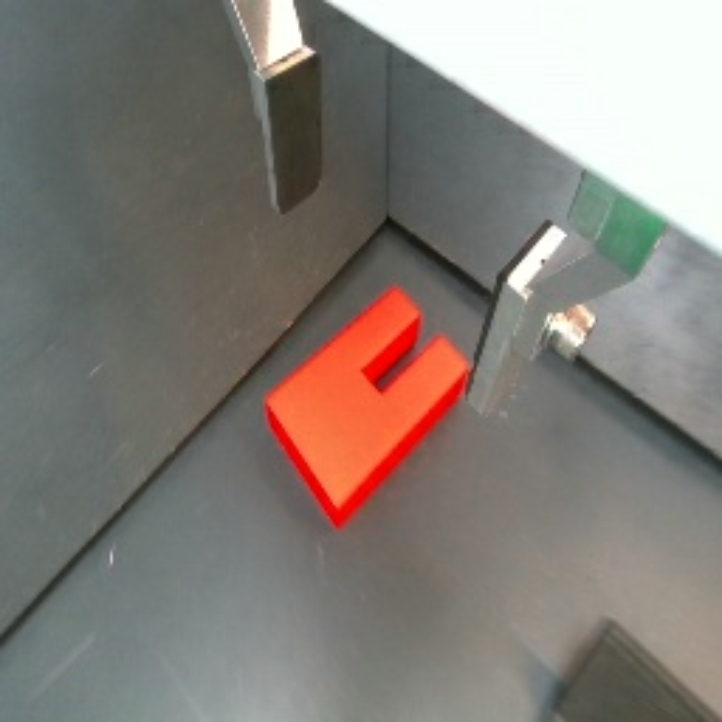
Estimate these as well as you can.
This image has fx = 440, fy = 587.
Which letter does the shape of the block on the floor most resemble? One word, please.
U
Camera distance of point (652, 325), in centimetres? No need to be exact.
26
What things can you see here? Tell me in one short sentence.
I can see a red notched block, two metal gripper fingers, a green piece on one finger, grey walls and floor, and a dark object in the lower corner.
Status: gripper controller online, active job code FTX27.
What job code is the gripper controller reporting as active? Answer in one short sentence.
The active job code is FTX27.
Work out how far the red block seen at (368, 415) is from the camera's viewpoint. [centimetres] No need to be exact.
24
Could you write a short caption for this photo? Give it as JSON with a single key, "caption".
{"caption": "A red notched block lies on a grey surface near a corner, beneath a metal gripper."}
